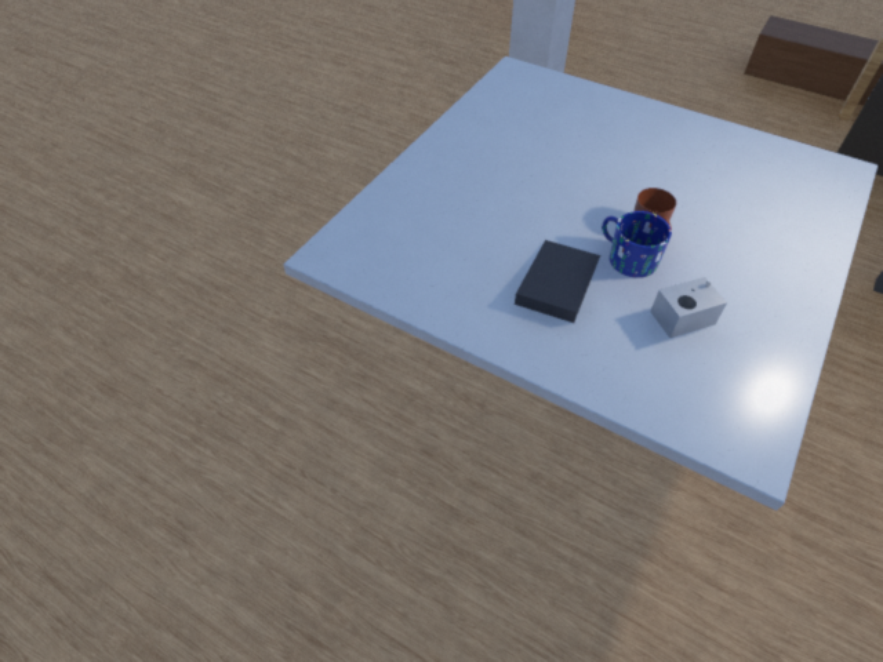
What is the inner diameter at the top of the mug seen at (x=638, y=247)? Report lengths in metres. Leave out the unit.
0.09
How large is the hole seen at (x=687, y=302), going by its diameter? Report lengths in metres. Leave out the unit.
0.03
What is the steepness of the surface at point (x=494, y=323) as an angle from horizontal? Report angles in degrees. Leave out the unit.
0
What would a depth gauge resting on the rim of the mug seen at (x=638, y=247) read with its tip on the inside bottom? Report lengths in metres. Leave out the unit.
0.08
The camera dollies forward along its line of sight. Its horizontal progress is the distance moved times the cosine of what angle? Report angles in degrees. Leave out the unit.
51
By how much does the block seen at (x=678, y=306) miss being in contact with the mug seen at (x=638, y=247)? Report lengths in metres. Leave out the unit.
0.08
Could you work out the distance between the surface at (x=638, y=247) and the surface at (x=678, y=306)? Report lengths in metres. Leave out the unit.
0.13
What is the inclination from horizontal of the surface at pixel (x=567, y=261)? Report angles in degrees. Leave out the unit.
9
